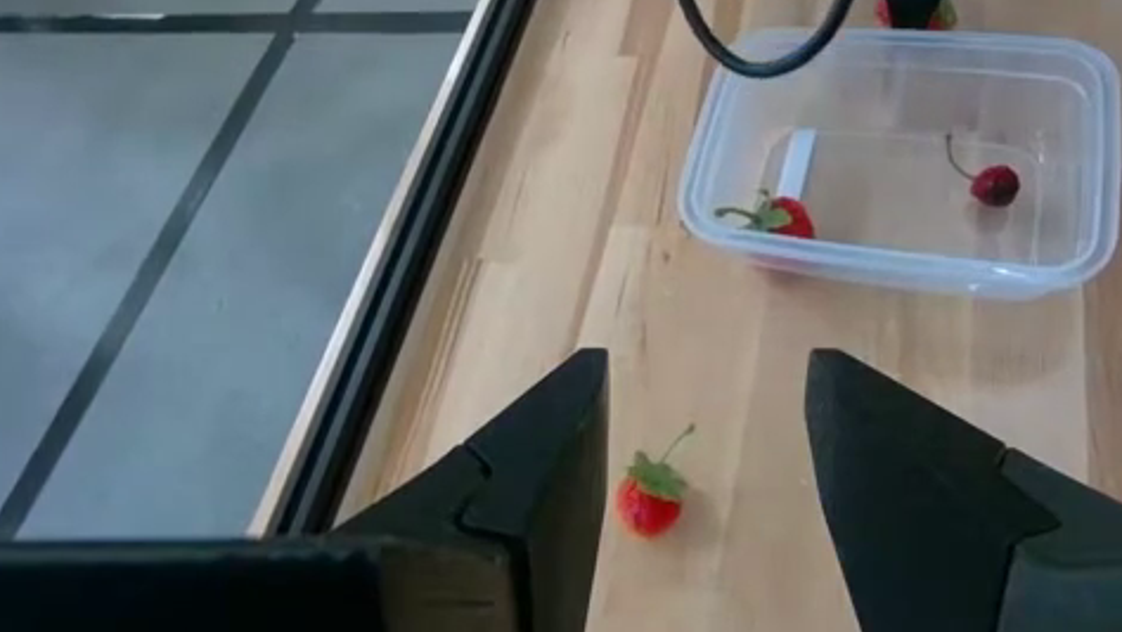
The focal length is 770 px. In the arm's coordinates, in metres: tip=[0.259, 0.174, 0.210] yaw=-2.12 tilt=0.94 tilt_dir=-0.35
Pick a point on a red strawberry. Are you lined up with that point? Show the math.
Red strawberry: at (779, 216)
Going straight down, the gripper lands at: (833, 605)
Error right in the image ≈ -0.003 m
Error up in the image ≈ 0.169 m
Image right, in the arm's axes = (cos(yaw), sin(yaw)) = (cos(-2.12), sin(-2.12)) = (-0.522, -0.853)
Image up, in the arm's axes = (-sin(yaw), cos(yaw)) = (0.853, -0.522)
Move = error right · image right + error up · image up = -0.003 · (-0.522, -0.853) + 0.169 · (0.853, -0.522) = (0.146, -0.086) m
Target = tip + move = (0.259, 0.174) + (0.146, -0.086) = (0.405, 0.088) m
Length of the move = √(0.146² + (-0.086)²) = 0.169 m
Lined up (within 0.02 m)? 0.169 ≥ 0.02, so no
